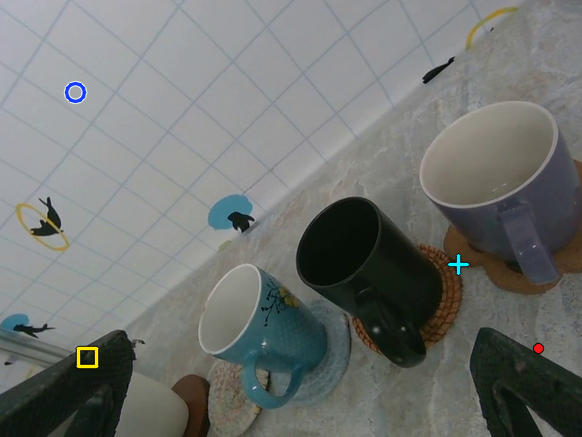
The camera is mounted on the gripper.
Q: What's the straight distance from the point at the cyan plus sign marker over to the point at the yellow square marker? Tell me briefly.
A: I'd say 11.5 inches.
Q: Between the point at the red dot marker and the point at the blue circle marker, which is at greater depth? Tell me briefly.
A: It would be the point at the blue circle marker.
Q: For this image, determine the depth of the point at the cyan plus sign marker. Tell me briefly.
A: 11.9 inches or so.
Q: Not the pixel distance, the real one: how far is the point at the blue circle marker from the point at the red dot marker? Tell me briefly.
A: Roughly 22.6 inches in a straight line.
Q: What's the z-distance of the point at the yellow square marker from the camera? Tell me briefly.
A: The depth is 3.0 inches.
